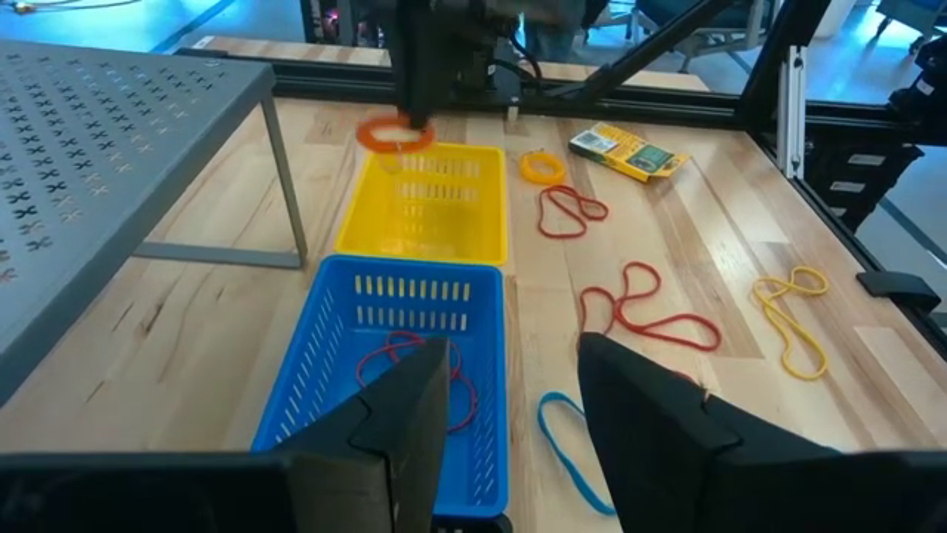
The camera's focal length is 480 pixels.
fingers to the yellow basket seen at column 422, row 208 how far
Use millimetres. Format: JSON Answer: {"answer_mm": 345}
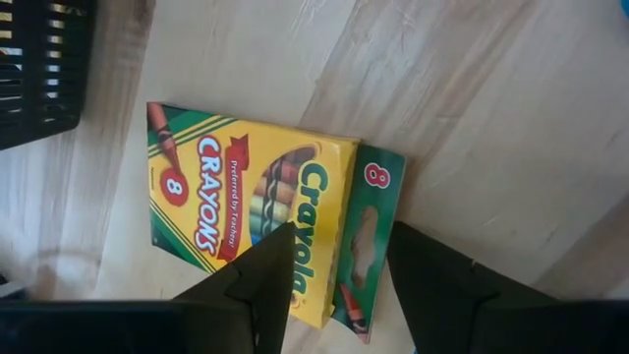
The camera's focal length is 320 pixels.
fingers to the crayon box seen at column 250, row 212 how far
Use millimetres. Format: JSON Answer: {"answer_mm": 37}
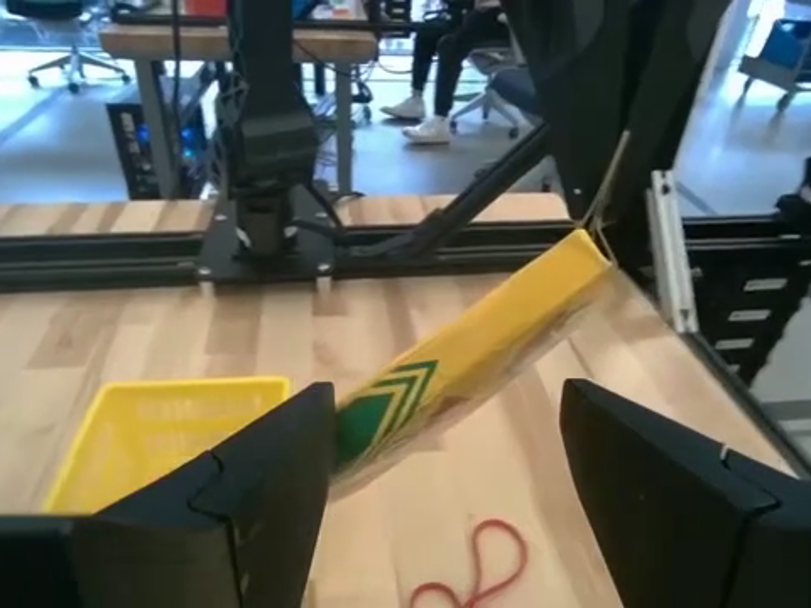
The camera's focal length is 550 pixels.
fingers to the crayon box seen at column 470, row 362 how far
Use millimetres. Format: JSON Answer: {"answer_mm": 9}
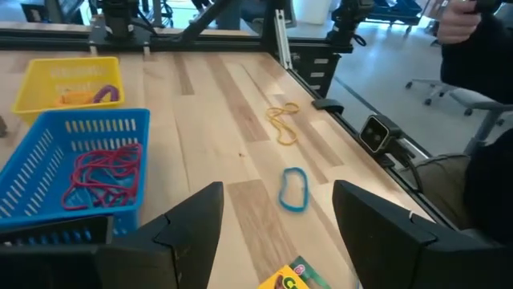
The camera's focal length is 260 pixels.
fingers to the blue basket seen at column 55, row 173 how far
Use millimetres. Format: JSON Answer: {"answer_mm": 293}
